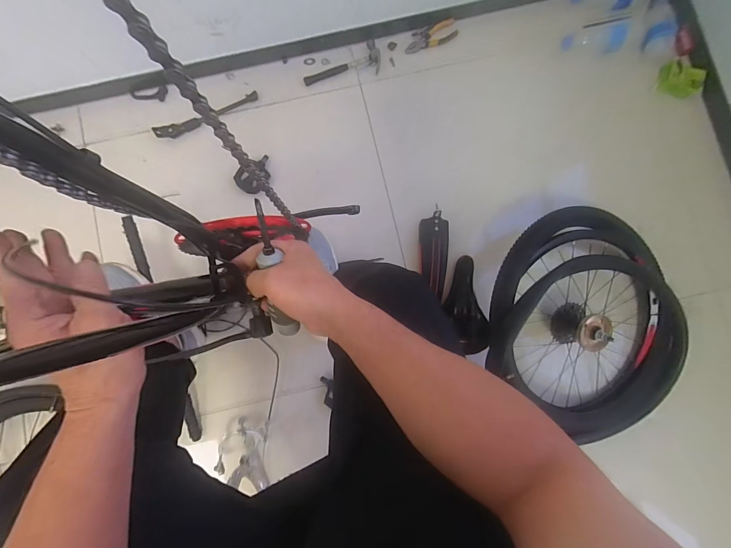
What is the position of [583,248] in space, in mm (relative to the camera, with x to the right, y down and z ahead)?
(483, -56, 750)

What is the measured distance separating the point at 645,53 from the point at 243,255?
116.4cm

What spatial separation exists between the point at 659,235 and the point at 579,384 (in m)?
0.46

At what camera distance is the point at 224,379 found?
2.924 feet

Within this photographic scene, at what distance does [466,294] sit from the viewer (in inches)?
32.86

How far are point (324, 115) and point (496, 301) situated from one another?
665 millimetres

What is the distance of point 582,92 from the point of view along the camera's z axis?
36.14 inches

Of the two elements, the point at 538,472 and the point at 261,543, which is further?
the point at 261,543

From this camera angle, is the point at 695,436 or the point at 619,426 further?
the point at 695,436

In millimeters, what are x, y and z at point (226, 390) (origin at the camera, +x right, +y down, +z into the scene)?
(-364, 304, 885)

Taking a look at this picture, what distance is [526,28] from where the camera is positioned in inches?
36.10

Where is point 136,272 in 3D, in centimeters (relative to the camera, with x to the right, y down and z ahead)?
(-51.1, -0.2, 75.3)

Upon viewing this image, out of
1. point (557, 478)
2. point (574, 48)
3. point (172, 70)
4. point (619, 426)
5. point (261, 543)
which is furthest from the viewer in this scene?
point (574, 48)

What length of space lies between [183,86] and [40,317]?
8.60 inches

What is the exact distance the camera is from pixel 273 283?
32.0 centimetres

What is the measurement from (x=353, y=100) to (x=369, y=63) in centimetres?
11.2

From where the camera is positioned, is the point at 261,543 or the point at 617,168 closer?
the point at 261,543

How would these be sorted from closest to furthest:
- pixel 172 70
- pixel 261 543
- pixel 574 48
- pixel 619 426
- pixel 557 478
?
pixel 172 70 < pixel 557 478 < pixel 261 543 < pixel 619 426 < pixel 574 48

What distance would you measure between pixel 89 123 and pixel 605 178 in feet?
4.93

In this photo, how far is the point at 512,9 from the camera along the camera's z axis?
0.91 metres

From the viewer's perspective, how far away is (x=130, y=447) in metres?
0.29

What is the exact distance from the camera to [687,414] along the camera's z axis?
1.00 meters

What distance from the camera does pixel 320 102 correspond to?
0.94 metres
